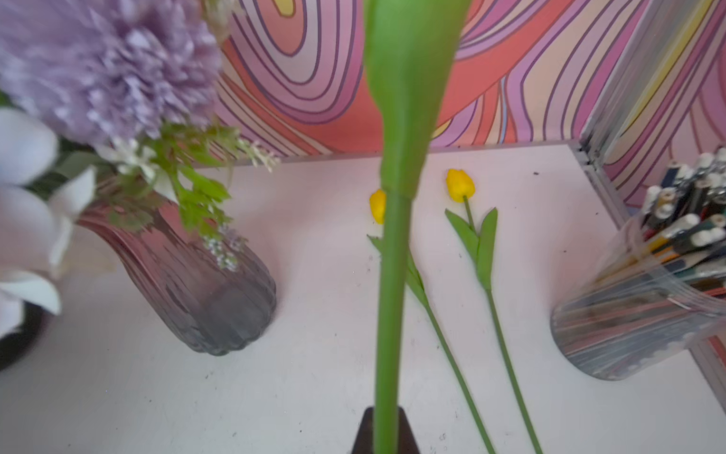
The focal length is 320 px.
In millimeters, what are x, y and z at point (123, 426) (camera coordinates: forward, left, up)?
(307, 225, -177)

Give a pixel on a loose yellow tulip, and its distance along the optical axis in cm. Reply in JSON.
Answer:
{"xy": [460, 185], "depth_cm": 42.7}

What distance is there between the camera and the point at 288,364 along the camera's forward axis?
32.6 centimetres

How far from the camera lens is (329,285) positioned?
0.378 meters

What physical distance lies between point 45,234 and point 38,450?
35.1cm

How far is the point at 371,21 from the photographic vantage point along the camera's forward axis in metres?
0.064

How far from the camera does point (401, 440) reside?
0.244ft

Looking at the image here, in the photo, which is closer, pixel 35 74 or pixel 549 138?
pixel 35 74

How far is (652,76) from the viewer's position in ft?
1.276

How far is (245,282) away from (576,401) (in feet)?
1.079

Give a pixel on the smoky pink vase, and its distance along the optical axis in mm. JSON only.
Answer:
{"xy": [204, 294], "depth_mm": 281}

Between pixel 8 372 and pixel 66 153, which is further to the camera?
pixel 8 372

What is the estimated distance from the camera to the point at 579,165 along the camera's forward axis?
18.27 inches

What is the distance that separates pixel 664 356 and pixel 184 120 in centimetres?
34.8

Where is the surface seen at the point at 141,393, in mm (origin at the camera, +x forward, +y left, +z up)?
(324, 219, -156)

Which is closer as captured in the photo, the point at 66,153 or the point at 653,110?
the point at 66,153

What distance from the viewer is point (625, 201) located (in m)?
0.433

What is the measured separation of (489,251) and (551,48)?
0.901 ft

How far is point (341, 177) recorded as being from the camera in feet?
1.605
